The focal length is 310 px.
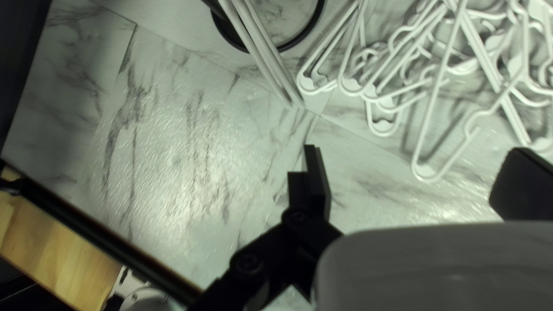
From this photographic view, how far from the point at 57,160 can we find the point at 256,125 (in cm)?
34.8

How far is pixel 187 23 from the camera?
456 millimetres

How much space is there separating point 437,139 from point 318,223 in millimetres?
341

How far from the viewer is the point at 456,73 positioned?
37.6cm

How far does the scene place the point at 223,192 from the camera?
462 mm

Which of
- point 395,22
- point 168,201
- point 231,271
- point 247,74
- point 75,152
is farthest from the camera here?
point 75,152

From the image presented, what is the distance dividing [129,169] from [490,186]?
0.480 meters

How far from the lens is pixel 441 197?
0.391 metres

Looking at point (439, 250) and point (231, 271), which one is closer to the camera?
point (439, 250)

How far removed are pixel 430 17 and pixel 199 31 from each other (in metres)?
0.302

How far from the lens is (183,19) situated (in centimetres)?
45.7

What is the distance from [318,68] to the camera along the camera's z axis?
1.363 ft

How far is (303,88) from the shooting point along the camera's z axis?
403mm

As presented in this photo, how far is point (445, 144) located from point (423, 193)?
65 mm

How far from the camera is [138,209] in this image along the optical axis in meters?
0.497

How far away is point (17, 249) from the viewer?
0.569 metres

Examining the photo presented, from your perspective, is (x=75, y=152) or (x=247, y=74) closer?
(x=247, y=74)

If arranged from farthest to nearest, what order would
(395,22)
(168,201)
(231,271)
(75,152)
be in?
1. (75,152)
2. (168,201)
3. (395,22)
4. (231,271)

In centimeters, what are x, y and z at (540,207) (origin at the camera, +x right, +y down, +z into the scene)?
(10.1, 1.7, 12.2)

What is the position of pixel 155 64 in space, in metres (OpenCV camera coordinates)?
(-0.182, -0.148, 0.472)

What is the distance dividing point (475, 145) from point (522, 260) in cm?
35.6

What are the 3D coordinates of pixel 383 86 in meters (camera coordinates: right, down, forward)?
(0.132, -0.096, 0.395)

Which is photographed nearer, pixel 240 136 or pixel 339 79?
pixel 339 79
